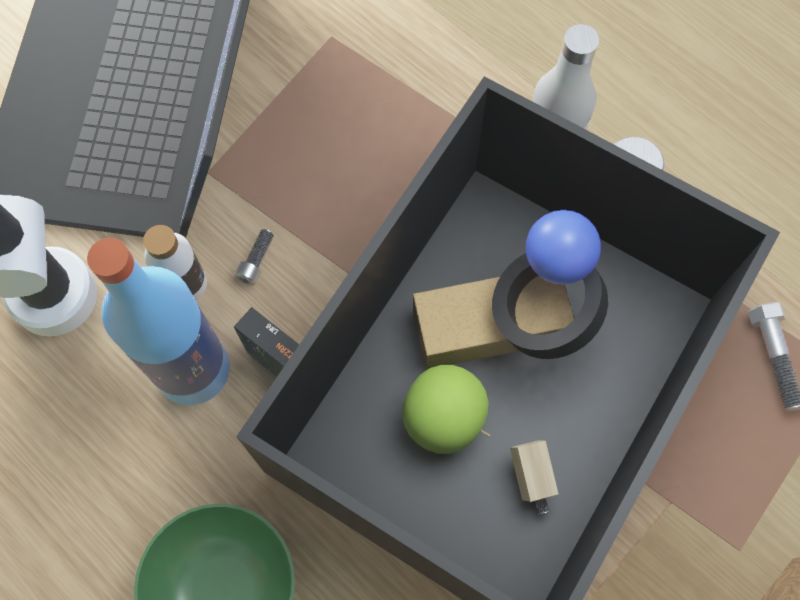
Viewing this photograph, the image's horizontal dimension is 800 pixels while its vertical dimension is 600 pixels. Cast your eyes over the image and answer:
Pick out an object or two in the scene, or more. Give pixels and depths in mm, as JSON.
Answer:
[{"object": "bottle", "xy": [159, 325], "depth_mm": 794}, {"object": "bolt", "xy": [254, 259], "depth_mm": 1018}]

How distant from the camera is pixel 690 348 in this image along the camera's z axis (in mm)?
934

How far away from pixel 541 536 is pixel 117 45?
70.9 centimetres

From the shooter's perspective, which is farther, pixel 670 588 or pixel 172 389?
pixel 670 588

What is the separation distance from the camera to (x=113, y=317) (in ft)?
2.588

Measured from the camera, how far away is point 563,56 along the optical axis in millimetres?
870

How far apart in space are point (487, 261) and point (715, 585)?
0.887m

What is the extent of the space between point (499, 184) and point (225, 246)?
0.301 m

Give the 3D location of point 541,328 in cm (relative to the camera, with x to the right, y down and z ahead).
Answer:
(13.7, 2.8, 95.0)

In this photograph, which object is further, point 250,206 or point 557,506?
point 250,206

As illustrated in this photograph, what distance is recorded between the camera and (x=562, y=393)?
3.218ft

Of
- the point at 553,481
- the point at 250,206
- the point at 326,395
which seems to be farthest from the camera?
the point at 250,206

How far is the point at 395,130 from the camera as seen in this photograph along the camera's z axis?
108.6 cm

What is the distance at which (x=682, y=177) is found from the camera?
6.126 feet

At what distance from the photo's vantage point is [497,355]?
995 millimetres

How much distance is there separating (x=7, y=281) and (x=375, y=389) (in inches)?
14.16

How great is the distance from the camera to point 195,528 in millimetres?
922

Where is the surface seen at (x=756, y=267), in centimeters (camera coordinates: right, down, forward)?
(30.8, -2.8, 84.6)
